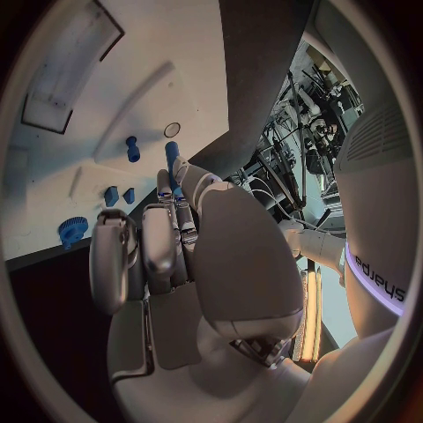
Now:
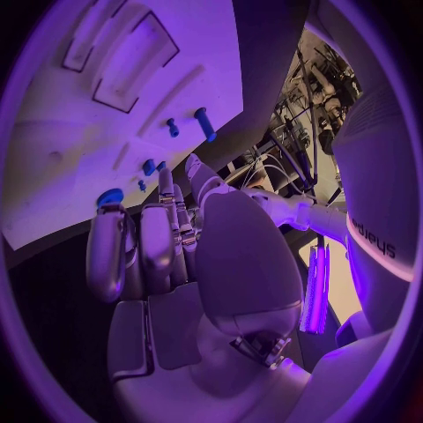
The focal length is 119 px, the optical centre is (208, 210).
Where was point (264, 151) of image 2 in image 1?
[251, 172]
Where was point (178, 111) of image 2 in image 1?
[141, 127]
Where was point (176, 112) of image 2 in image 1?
[138, 128]
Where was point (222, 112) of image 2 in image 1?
[203, 130]
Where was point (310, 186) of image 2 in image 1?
[299, 209]
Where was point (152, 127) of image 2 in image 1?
[108, 148]
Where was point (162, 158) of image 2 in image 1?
[129, 184]
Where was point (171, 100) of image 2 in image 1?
[128, 113]
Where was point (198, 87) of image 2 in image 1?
[167, 94]
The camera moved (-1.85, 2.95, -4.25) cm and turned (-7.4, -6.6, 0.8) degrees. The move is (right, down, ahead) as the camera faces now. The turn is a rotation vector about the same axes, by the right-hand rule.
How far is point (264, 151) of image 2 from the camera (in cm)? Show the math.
In image 1: (251, 172)
Lens distortion: too large to triangulate
Estimated depth ≈ 123.0 cm
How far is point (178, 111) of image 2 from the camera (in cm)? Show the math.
In image 1: (141, 127)
Lens distortion: too large to triangulate
Estimated depth ≈ 14.1 cm
